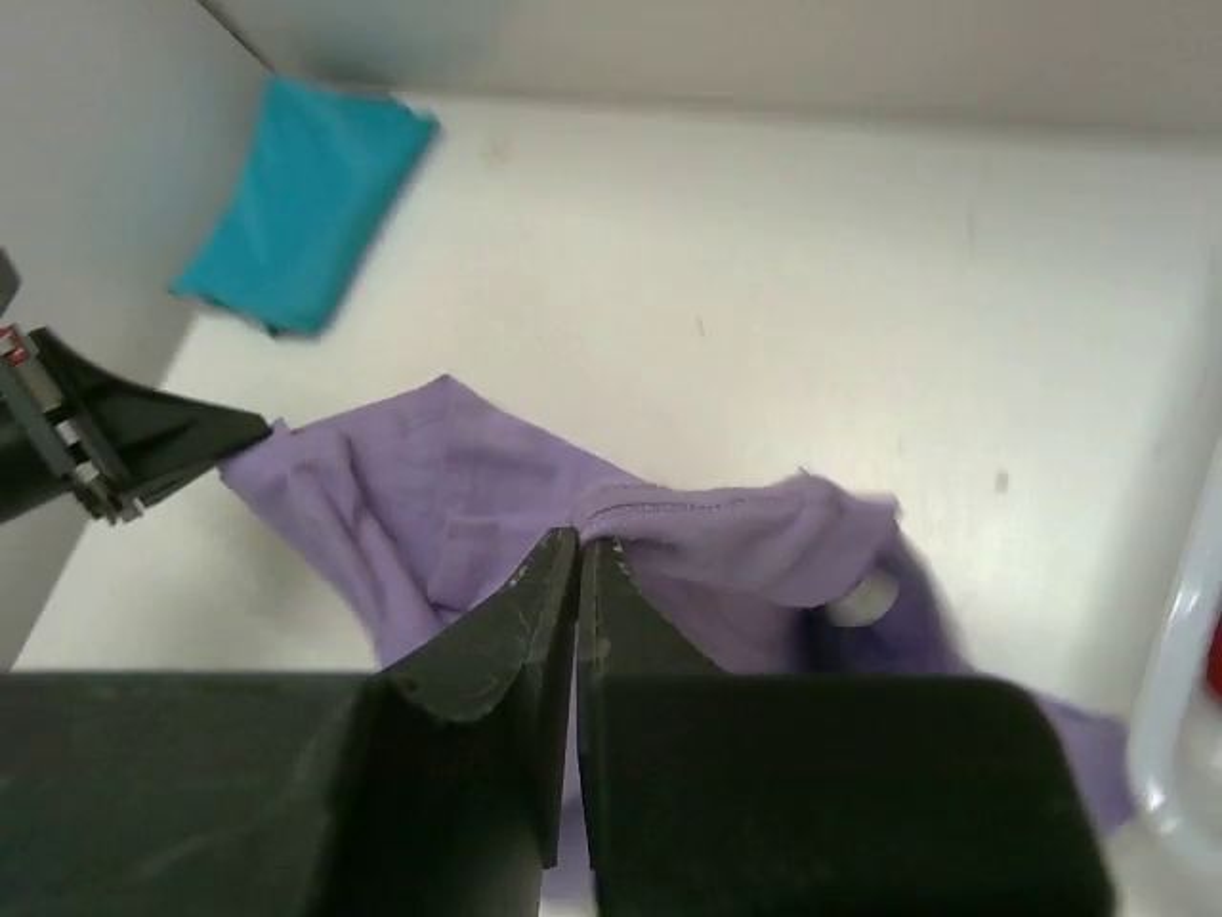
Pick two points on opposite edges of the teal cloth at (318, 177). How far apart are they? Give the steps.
True size ≈ 24.4 cm
Edges: (253, 318), (356, 96)
Apparent size = √((356 - 253)² + (318 - 96)²) = 245 px
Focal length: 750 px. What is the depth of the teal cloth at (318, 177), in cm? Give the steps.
Distance from the camera = focal length · true size / apparent size = 750 · 24.4 / 245 = 74.7 cm
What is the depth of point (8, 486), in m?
0.37
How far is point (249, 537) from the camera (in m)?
0.62
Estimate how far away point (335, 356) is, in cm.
65.4
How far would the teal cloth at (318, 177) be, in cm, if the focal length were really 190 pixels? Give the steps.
Distance from the camera = focal length · true size / apparent size = 190 · 24.4 / 245 = 18.9 cm
